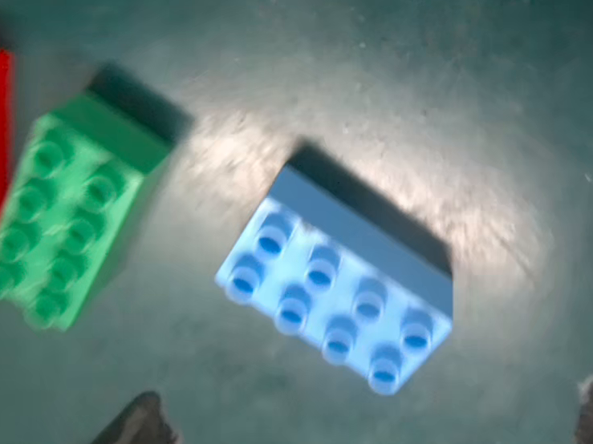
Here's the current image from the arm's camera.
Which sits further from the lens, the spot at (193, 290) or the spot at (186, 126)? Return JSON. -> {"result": "spot at (193, 290)"}
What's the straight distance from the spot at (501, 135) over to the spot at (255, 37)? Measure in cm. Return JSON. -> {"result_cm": 7.6}
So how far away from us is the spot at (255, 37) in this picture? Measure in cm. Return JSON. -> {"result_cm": 15.2}
